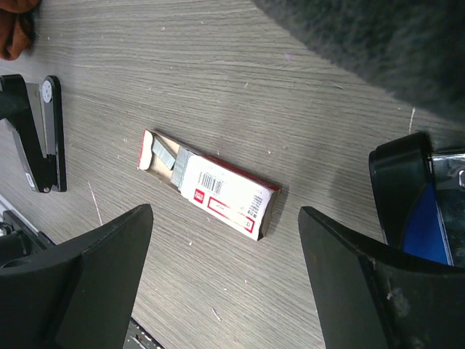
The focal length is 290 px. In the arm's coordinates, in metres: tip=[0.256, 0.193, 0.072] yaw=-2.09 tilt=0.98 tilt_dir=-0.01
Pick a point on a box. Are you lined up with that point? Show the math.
Box: at (237, 198)
Where the gripper would land if it went straight down: (268, 201)
Error right in the picture ≈ -0.025 m
Error up in the picture ≈ 0.000 m
Picture right, in the arm's axes = (cos(yaw), sin(yaw)) = (cos(-2.09), sin(-2.09)) = (-0.496, -0.868)
Picture up, in the arm's axes = (-sin(yaw), cos(yaw)) = (0.868, -0.496)
Move = error right × picture right + error up × picture up = -0.025 × (-0.496, -0.868) + 0.000 × (0.868, -0.496) = (0.012, 0.022) m
Target = tip + move = (0.256, 0.193) + (0.012, 0.022) = (0.268, 0.215) m
Distance to move = √(0.012² + 0.022²) = 0.025 m
Lined up (within 0.02 m)? 0.025 ≥ 0.02, so no
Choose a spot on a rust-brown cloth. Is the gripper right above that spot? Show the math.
Rust-brown cloth: at (17, 28)
Where the gripper would land if it went straight down: (268, 201)
Error right in the picture ≈ -0.363 m
Error up in the picture ≈ 0.202 m
Picture right, in the arm's axes = (cos(yaw), sin(yaw)) = (cos(-2.09), sin(-2.09)) = (-0.496, -0.868)
Picture up, in the arm's axes = (-sin(yaw), cos(yaw)) = (0.868, -0.496)
Move = error right × picture right + error up × picture up = -0.363 × (-0.496, -0.868) + 0.202 × (0.868, -0.496) = (0.355, 0.215) m
Target = tip + move = (0.256, 0.193) + (0.355, 0.215) = (0.611, 0.408) m
Distance to move = √(0.355² + 0.215²) = 0.415 m
Lined up (within 0.02 m)? 0.415 ≥ 0.02, so no
